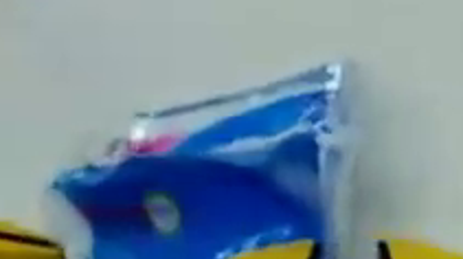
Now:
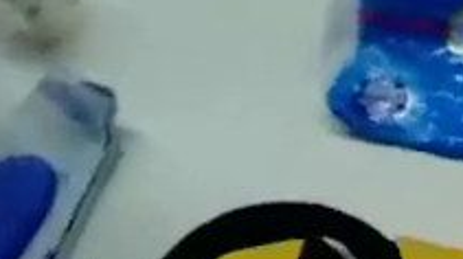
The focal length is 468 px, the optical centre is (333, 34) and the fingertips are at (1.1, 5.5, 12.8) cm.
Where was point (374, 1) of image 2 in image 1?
[81, 201]
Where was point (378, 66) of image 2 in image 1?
out of view
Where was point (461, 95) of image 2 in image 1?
out of view
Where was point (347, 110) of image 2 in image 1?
out of view
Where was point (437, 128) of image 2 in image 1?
out of view
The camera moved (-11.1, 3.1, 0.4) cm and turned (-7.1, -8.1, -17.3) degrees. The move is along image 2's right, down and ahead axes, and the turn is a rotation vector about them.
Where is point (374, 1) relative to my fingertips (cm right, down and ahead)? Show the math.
Same point in image 1: (81, 201)
Lens distortion: too large to triangulate
Depth by eye ≈ 18.5 cm
Right of the camera = (x - centre x) * depth / focal length = (374 - 333) * 18.5 / 468 = 1.6 cm
Down from the camera = (y - centre y) * depth / focal length = (1 - 34) * 18.5 / 468 = -1.3 cm
From the fingertips = (right, down, depth) - fingertips = (1.6, -1.3, 18.5) - (1.1, 5.5, 12.8) = (0.5, -6.8, 5.7) cm
Between the fingers? no
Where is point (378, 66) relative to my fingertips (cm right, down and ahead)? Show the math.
Same point in image 1: out of view, so can't triangulate
Depth by eye ≈ 18.5 cm
Right of the camera = (x - centre x) * depth / focal length = (378 - 333) * 18.5 / 468 = 1.8 cm
Down from the camera = (y - centre y) * depth / focal length = (66 - 34) * 18.5 / 468 = 1.3 cm
From the fingertips = (right, down, depth) - fingertips = (1.8, 1.3, 18.5) - (1.1, 5.5, 12.8) = (0.7, -4.2, 5.7) cm
Between the fingers? no
